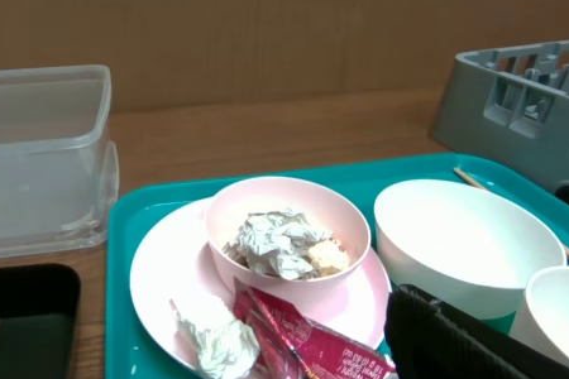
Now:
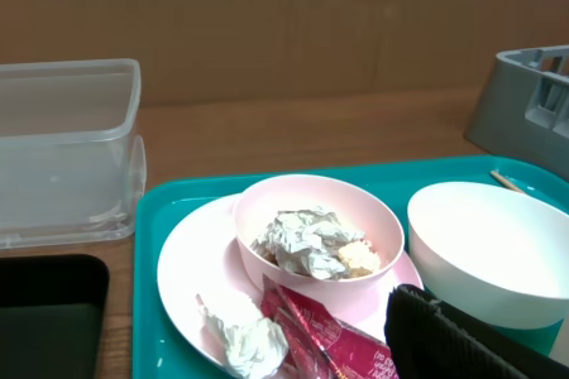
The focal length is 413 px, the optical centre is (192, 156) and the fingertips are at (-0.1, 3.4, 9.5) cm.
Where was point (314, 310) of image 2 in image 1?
[284, 310]
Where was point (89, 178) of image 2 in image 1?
[59, 186]
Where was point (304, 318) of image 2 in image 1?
[274, 319]
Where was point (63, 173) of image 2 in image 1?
[34, 182]
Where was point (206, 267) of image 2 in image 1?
[179, 271]
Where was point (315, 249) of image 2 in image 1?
[283, 250]
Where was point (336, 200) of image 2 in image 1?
[306, 201]
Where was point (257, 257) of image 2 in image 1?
[228, 260]
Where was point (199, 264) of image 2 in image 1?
[172, 269]
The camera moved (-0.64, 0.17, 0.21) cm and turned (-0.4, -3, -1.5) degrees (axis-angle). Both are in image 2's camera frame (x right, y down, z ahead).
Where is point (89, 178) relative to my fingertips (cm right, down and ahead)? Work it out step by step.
In image 1: (59, 186)
Lens distortion: small
With the camera's turn undone = (59, 186) rotated by (0.4, 3, 1.5) degrees = (82, 180)
Parallax in x = 82 - 89 = -7 px, too small to triangulate
Depth ≈ 34.3 cm
Right of the camera ≈ -8.7 cm
Down from the camera ≈ 1.9 cm
Offset = (right, down, depth) - fingertips = (-8.7, 1.9, 34.3) - (-0.1, 3.4, 9.5) = (-8.6, -1.5, 24.8) cm
Is that point where the fingertips would close? no
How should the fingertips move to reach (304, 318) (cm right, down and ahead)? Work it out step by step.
In image 1: (274, 319)
Lens distortion: small
With the camera's turn undone = (274, 319) rotated by (0.4, 3, 1.5) degrees = (292, 320)
Parallax in x = 292 - 304 = -12 px
Pixels from centre = 292 - 192 = 100 px
Depth = (focal length × move right - pixels from centre × move ahead) / parallax = (413 × (-0.64) - 100 × 0.21) / (-12) = (-264.32 - 21) / (-12) = -285.32 / (-12) = 23.8 cm
Right of the camera ≈ 6.5 cm
Down from the camera ≈ 9.5 cm
Offset = (right, down, depth) - fingertips = (6.5, 9.5, 23.8) - (-0.1, 3.4, 9.5) = (6.6, 6.1, 14.3) cm
Is that point where the fingertips would close? no
